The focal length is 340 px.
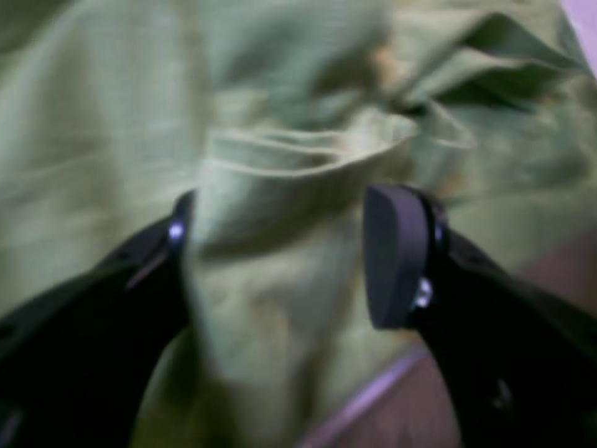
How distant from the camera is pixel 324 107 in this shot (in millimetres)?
131

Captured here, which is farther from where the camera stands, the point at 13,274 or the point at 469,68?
the point at 469,68

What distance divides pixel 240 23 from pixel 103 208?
89 mm

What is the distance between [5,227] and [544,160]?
0.744 feet

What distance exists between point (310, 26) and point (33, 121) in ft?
0.350

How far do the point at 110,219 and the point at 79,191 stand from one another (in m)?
0.015

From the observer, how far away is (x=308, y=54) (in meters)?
0.133

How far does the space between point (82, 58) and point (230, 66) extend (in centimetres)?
5.5

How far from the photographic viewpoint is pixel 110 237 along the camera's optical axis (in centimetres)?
12.0

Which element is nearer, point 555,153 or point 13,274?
point 13,274

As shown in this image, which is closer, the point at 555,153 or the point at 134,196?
the point at 134,196

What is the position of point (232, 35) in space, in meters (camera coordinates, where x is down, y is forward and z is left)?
(-0.075, 0.135, 0.026)

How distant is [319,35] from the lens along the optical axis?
134 millimetres

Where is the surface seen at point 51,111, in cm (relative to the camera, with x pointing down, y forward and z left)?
(-4.0, 12.0, 8.8)

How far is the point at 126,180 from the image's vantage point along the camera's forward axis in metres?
0.125

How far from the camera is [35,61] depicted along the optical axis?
121 millimetres

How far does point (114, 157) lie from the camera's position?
12.6 centimetres

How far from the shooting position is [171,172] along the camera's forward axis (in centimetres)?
12.2

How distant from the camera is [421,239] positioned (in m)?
0.080

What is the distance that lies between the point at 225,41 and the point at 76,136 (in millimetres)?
67

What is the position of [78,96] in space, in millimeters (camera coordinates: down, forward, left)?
(-47, 125, 82)
